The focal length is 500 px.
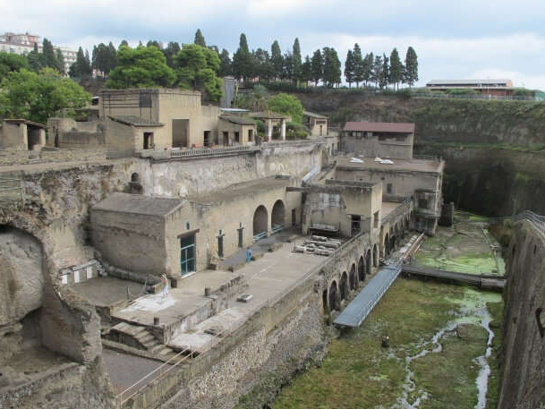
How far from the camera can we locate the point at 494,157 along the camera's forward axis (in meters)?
55.5

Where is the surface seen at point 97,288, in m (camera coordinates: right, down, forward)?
(-7.32, 3.51, 20.79)

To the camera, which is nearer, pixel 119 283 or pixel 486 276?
pixel 119 283

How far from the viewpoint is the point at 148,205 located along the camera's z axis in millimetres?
21790

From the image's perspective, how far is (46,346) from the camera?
1176 cm

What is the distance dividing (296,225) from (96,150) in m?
14.0

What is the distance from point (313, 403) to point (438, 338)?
887 cm

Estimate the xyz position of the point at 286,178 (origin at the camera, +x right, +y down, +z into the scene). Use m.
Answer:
(1.06, -1.91, 36.49)

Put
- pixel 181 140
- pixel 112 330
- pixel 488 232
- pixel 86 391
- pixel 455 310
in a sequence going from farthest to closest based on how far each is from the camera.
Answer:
pixel 488 232
pixel 181 140
pixel 455 310
pixel 112 330
pixel 86 391

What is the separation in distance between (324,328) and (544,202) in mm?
31036

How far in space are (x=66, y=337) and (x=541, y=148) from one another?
5326 cm

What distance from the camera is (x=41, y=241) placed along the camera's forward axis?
11.1 meters

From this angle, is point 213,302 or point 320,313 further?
point 320,313

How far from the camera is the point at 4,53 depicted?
203 ft

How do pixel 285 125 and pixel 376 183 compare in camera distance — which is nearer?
pixel 376 183

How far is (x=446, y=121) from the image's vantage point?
65029 mm

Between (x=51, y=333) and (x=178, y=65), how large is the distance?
159 feet

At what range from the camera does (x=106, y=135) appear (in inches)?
1147

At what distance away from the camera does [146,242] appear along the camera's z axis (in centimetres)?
2126

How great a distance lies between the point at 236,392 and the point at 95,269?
30.4 feet

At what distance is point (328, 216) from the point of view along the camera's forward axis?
1270 inches

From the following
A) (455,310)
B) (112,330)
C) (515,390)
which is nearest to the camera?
(515,390)

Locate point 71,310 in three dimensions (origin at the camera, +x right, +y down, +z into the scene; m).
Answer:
(-4.52, 2.37, 11.18)
